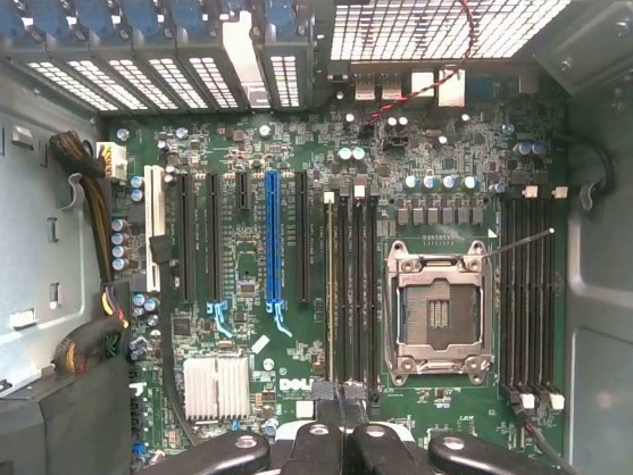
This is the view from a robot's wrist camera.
Prompt: Judging from the image, how far is the empty processor socket located at (434, 308) from the surface at (438, 316)? [centimeters]
Response: 0.6 cm

Prompt: What's the range from the camera to the empty processor socket located at (434, 308)? [centimeters]
Response: 32.0 cm

Prompt: Camera-to-surface at (447, 124) range? [centimeters]
Response: 32.3 cm

Prompt: Camera-to-surface at (238, 47) range? [centimeters]
Response: 21.7 cm

Prompt: Distance of the surface at (371, 71) from camera < 40 cm?
Response: yes

Prompt: How far does the camera sit from the surface at (110, 42)? [centimeters]
Response: 21.1 cm

